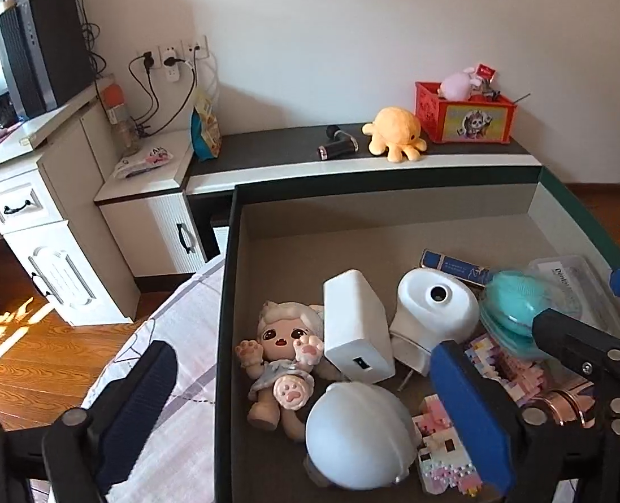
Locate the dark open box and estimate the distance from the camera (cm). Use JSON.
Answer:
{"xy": [222, 329], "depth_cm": 16.8}

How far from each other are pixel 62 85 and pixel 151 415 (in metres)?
1.110

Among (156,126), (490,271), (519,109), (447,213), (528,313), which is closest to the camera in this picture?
(528,313)

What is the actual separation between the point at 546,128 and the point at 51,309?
2373 mm

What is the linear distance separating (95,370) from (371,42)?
4.850 ft

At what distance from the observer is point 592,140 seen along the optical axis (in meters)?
1.350

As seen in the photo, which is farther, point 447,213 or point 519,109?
point 519,109

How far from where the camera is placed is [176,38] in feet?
3.164

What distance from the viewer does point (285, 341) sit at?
17.7 centimetres

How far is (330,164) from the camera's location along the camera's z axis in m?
1.001

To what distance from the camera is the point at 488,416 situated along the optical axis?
0.229ft

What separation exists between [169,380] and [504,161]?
3.976 ft

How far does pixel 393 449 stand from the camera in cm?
11.2

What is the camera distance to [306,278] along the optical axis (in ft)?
0.839

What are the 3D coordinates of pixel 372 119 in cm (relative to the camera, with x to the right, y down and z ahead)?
(24.0, -50.4, 125.5)

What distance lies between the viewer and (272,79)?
1.118m

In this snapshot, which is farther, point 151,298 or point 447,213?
point 151,298

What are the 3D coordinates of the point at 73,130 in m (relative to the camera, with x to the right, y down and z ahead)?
(-0.683, -0.351, 0.793)
